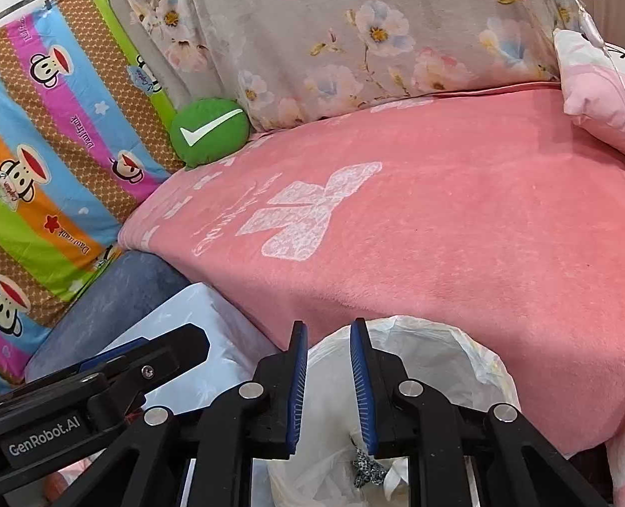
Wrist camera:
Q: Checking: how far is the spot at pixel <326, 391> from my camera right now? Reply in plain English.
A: The camera depth at the spot at pixel <326, 391> is 358 mm.
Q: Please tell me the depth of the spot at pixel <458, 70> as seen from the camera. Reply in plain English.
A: The z-distance from the camera to the spot at pixel <458, 70> is 641 mm.
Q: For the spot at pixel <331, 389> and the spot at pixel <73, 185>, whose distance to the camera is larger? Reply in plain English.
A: Of the spot at pixel <331, 389> and the spot at pixel <73, 185>, the one sitting further away is the spot at pixel <73, 185>.
